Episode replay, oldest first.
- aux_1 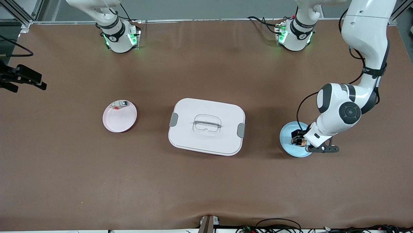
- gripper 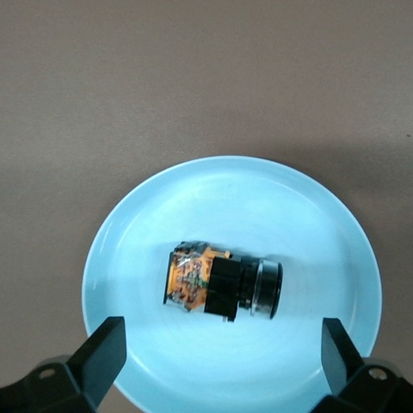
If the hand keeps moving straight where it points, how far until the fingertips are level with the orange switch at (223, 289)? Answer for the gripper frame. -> The forward distance from the fingertips along the gripper's pointing direction to the orange switch at (223, 289) is 2.4 cm.
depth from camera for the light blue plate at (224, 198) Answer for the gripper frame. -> Looking through the camera, the light blue plate at (224, 198) is about 20.4 cm away.
